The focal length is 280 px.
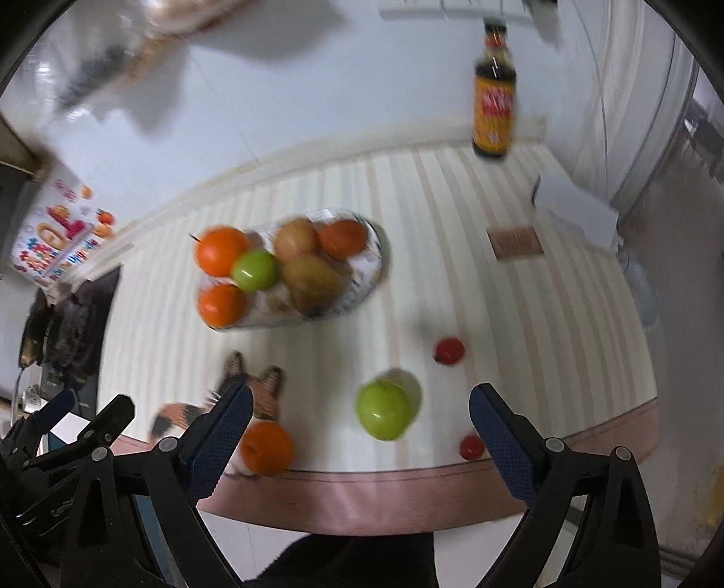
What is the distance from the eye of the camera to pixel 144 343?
0.405 meters

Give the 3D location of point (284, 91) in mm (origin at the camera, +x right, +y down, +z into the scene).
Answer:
(-115, -333, 323)

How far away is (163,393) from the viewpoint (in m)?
0.355

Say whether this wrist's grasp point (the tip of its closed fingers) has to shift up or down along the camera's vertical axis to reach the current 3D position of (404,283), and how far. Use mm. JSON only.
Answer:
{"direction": "up", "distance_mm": 66}

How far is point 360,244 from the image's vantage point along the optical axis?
1.084 feet

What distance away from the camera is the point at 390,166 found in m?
0.427

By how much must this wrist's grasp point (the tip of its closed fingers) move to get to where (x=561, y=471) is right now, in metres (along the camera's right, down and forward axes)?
(0.054, 0.009, -0.077)

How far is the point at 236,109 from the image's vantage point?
1.097 ft

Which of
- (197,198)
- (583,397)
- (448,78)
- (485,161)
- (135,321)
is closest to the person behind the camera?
(583,397)

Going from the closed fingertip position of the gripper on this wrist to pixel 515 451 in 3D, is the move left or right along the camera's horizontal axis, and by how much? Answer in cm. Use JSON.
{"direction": "right", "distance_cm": 4.7}

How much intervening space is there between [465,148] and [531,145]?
144 millimetres

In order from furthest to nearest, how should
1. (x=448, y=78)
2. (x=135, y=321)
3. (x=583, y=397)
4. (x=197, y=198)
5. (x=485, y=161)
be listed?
(x=197, y=198)
(x=135, y=321)
(x=485, y=161)
(x=448, y=78)
(x=583, y=397)

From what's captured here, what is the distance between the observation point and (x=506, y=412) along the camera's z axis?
0.270 ft

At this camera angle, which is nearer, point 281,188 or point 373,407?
point 373,407

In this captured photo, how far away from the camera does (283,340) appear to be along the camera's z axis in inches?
13.58

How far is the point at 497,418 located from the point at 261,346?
1.047 feet

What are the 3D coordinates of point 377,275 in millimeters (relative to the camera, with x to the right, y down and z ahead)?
(20, -37, 319)

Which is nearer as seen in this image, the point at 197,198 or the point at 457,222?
the point at 457,222

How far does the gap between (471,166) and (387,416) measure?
0.400m

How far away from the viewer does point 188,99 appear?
0.288m

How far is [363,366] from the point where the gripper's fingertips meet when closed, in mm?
185

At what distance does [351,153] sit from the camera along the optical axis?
0.444 metres

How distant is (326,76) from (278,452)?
49.9 cm

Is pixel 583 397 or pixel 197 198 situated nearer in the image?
pixel 583 397

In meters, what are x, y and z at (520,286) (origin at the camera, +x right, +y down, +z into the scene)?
(0.198, -0.027, 0.306)

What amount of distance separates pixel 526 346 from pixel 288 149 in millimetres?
483

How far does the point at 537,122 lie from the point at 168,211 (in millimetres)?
794
